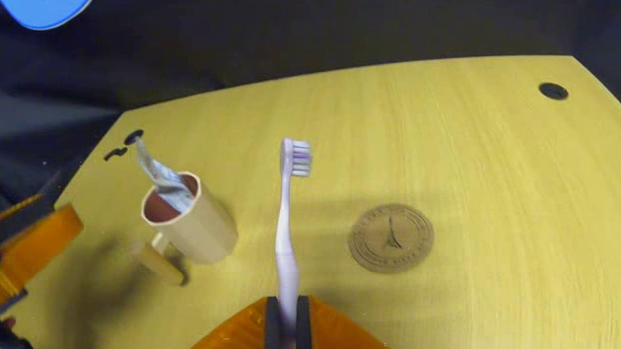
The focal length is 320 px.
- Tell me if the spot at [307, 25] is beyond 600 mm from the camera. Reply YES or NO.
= NO
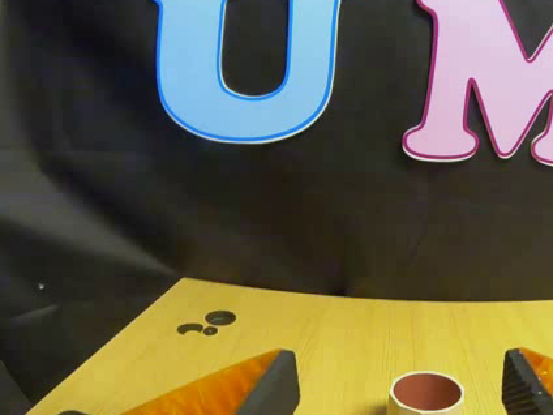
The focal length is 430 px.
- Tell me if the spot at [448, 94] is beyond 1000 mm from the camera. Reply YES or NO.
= NO
